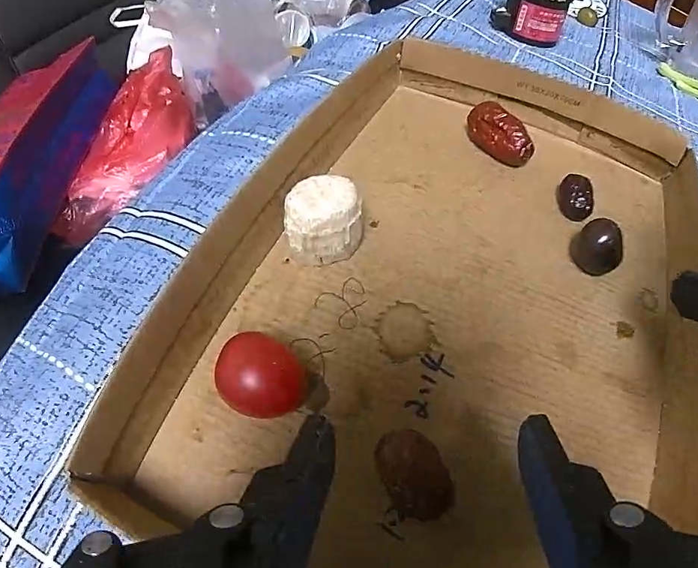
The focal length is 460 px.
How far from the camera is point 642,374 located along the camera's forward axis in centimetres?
17.2

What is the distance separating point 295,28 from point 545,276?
2.611ft

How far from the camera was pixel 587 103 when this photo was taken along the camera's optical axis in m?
0.242

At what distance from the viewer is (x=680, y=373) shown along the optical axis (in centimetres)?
16.1

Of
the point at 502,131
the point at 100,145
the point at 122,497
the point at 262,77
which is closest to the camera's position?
the point at 122,497

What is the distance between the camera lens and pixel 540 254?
209 millimetres

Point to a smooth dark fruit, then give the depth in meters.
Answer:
(596, 246), 0.191 meters

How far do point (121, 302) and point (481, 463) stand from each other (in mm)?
158

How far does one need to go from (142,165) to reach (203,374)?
46.6 cm

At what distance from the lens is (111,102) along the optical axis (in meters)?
0.550

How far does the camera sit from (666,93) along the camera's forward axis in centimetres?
33.2

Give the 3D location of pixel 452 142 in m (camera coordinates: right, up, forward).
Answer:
(0.059, 0.083, 0.257)

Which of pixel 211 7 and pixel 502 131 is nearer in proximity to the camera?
pixel 502 131

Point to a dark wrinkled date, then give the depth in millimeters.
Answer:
(574, 195), 214 millimeters

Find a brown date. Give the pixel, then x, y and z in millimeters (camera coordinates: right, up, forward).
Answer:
[414,476], at (19, -61, 136)

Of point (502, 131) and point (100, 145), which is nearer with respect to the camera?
point (502, 131)

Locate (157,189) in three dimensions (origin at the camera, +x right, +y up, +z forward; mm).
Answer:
(-104, 50, 229)

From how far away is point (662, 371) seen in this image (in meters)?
0.173

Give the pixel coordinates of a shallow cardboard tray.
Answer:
(689, 332)

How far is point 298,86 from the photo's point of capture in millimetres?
278

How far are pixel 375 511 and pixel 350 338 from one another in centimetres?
6.8

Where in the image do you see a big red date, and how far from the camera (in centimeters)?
[501,132], 23.7 centimeters

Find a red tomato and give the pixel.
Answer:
(259, 374)
